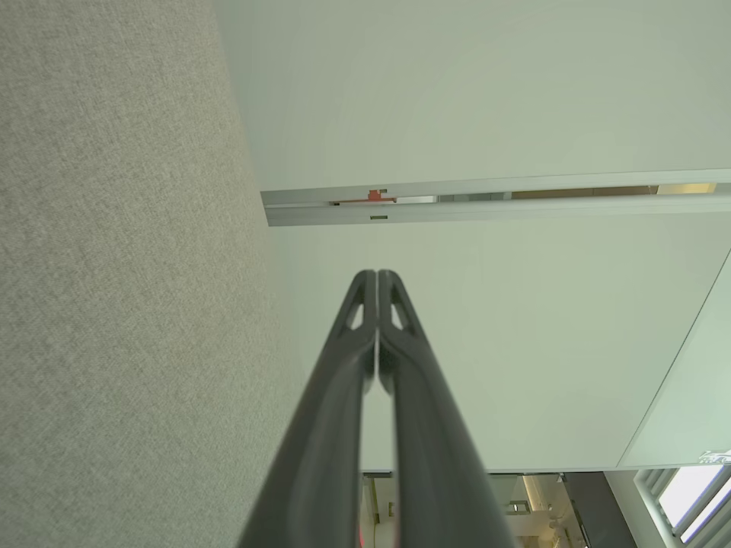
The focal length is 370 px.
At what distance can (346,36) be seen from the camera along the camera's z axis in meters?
0.585

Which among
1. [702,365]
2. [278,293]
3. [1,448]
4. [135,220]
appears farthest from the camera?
[702,365]

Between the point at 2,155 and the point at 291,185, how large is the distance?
615 mm

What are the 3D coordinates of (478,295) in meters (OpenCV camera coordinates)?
(0.257, 0.049, 0.845)

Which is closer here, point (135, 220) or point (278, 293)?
point (135, 220)

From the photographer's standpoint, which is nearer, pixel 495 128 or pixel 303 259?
pixel 495 128

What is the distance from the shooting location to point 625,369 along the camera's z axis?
939 mm

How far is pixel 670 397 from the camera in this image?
0.987 m

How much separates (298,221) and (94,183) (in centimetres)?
60.0

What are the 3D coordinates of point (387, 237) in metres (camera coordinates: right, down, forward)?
(0.046, -0.077, 0.780)

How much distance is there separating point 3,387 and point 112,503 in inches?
3.58

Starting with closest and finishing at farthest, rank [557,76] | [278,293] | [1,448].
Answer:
[1,448], [278,293], [557,76]

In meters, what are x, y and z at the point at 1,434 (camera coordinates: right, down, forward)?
(-0.136, 0.061, 0.133)

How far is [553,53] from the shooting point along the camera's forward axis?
0.583 meters

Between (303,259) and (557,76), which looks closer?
(557,76)

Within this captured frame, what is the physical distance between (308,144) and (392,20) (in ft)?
0.807

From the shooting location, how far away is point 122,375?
0.635ft

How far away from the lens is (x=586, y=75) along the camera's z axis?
1.958ft

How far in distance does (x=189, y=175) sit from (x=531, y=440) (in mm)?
1187

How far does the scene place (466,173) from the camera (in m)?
0.703

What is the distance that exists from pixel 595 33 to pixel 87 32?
68.8 cm

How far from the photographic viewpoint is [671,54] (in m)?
0.569

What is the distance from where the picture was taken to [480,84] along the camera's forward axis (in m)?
0.616
